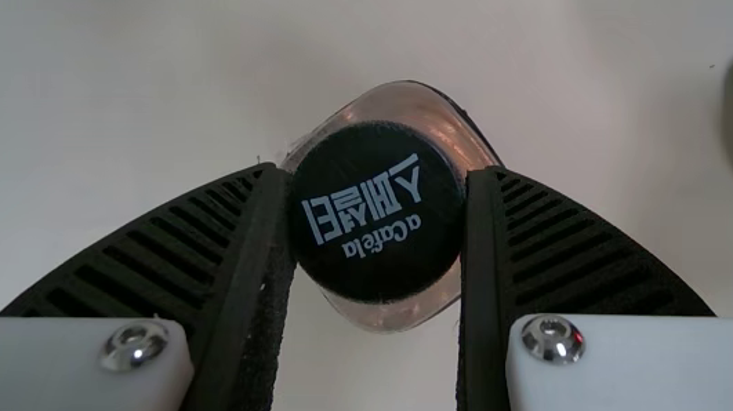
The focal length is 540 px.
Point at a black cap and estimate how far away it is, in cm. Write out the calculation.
Location: (376, 199)
Endpoints: (376, 123), (376, 301)
Size in pixels = 301 - 123 = 178 px
True size ~ 3.8 cm
Depth = focal length * true size / size in pixels = 540 * 3.8 / 178 = 11.5 cm
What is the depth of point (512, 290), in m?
0.085
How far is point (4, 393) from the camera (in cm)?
6.0
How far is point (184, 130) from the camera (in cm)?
29.4
